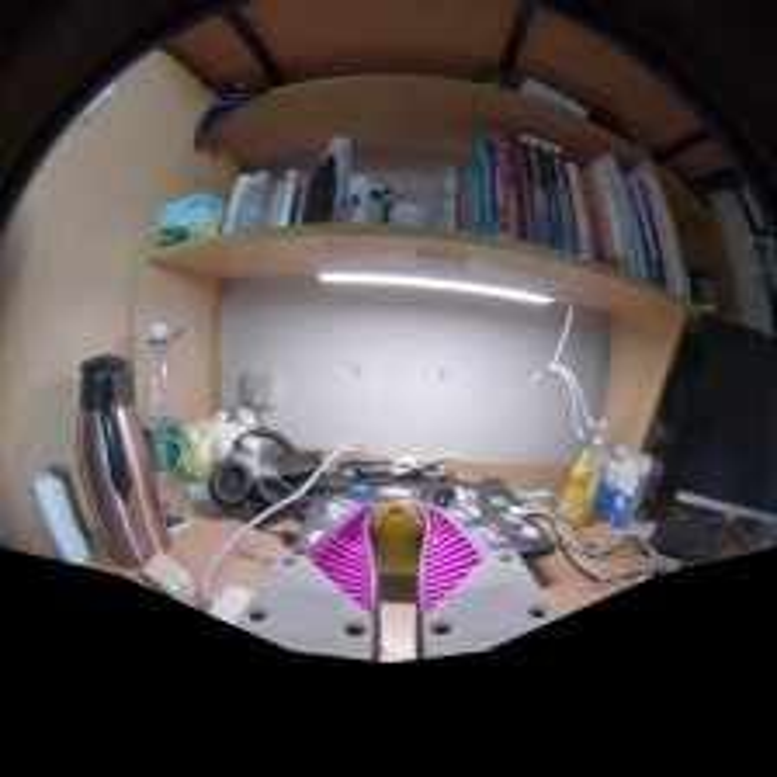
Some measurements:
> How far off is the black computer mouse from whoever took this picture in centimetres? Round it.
Maybe 45 cm.
